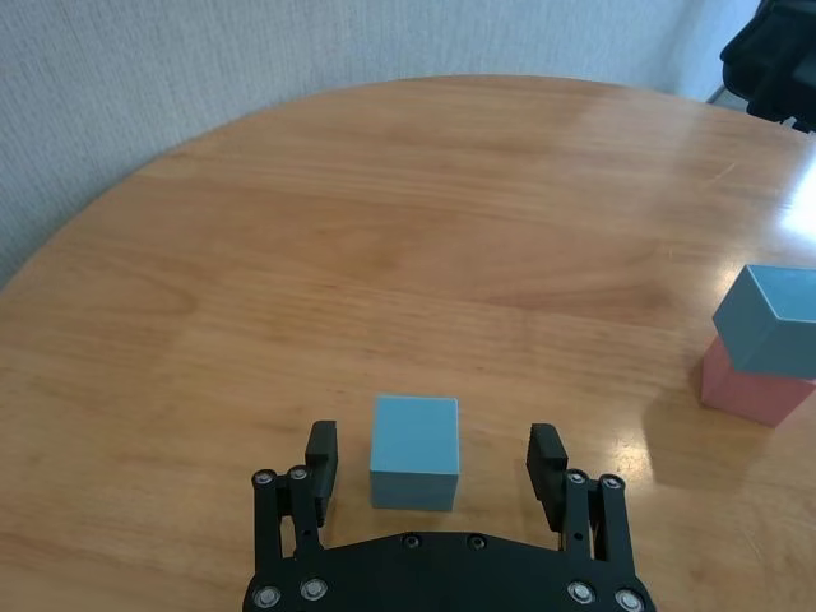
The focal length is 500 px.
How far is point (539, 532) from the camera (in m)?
0.180
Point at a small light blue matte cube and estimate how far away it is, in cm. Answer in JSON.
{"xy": [416, 450], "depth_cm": 16.9}
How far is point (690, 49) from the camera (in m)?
1.467
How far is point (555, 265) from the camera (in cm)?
28.1
